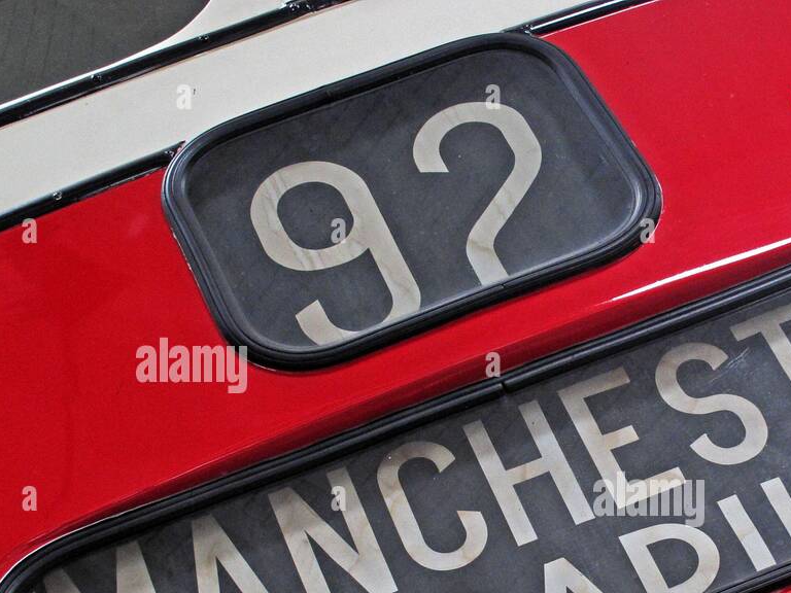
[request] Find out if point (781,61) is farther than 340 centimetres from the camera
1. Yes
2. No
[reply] 2. No
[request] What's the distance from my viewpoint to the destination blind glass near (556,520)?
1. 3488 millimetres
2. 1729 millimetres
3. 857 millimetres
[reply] 2. 1729 millimetres
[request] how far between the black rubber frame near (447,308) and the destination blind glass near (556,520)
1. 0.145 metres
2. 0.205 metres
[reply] 2. 0.205 metres
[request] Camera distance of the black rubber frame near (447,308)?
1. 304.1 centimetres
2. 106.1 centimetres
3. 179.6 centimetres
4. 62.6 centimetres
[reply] 3. 179.6 centimetres
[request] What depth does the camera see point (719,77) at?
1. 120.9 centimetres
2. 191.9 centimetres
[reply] 2. 191.9 centimetres
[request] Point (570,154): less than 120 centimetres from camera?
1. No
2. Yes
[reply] 1. No
